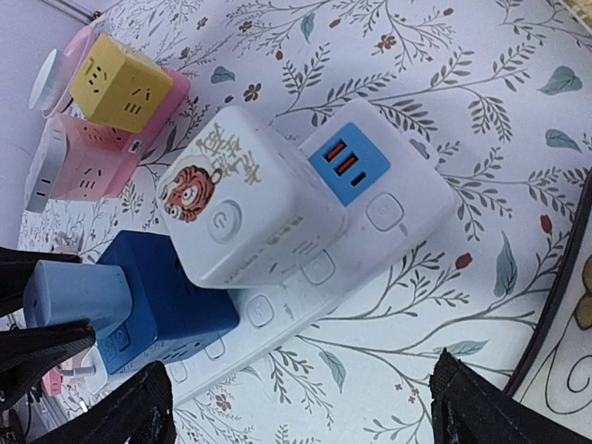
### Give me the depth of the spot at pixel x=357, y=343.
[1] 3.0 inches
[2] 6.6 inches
[2]

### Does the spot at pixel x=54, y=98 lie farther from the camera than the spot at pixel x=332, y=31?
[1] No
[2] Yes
[2]

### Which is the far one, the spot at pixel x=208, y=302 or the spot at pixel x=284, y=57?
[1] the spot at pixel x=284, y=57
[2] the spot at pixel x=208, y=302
[1]

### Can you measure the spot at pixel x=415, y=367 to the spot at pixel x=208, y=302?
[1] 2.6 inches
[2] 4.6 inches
[2]

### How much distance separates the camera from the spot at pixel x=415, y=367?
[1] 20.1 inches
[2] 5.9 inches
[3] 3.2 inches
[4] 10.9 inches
[2]

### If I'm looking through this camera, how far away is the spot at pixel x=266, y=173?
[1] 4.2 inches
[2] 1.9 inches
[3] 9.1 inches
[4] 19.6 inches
[1]

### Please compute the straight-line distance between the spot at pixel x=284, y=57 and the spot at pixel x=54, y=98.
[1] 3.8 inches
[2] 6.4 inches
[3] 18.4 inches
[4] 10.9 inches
[3]

